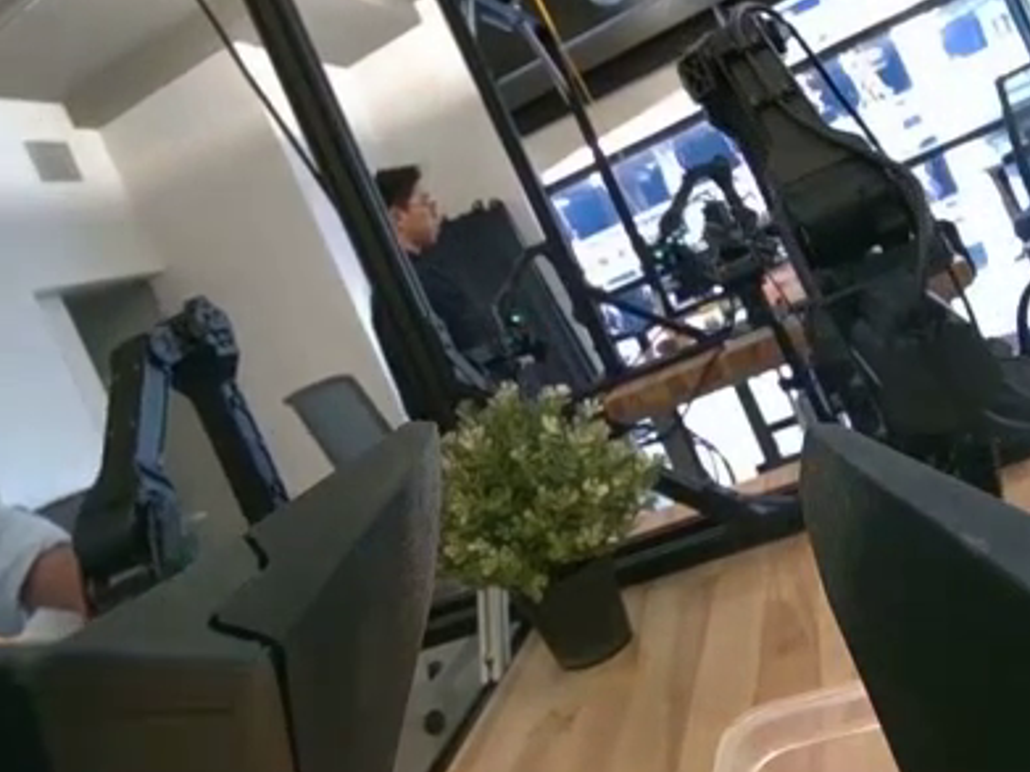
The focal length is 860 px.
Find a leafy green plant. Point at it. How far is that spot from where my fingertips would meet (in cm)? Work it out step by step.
Where the fingertips would meet: pixel (643, 457), depth: about 10.9 cm
Leafy green plant: pixel (546, 478), depth: about 62.8 cm
Forward = object depth - fingertip depth = 62.8 - 10.9 = 51.9 cm
Right of the fingertips: about -2.1 cm
Down from the fingertips: about 10.3 cm
Straight-line distance = sqrt(forward^2 + right^2 + down^2) = sqrt(51.9^2 + (-2.1)^2 + 10.3^2) = 53.0 cm
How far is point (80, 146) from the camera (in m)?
4.19
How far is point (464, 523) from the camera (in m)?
0.62
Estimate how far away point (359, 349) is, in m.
3.93
